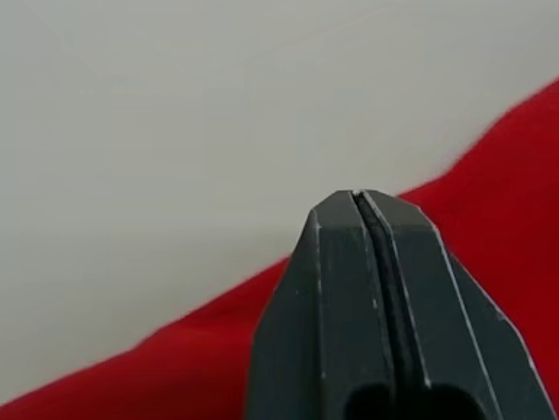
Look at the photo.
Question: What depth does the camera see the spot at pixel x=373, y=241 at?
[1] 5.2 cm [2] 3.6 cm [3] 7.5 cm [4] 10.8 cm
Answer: [3]

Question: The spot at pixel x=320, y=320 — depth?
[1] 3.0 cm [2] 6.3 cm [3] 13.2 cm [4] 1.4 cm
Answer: [2]

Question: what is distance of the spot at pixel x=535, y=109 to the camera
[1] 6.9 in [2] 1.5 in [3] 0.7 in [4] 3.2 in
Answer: [1]

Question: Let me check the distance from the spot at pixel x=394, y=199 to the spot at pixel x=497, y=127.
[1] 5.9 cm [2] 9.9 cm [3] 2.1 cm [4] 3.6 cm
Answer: [2]

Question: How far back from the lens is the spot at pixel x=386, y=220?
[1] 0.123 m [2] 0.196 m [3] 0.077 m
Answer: [3]

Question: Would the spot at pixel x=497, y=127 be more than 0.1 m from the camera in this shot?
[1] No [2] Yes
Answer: [2]

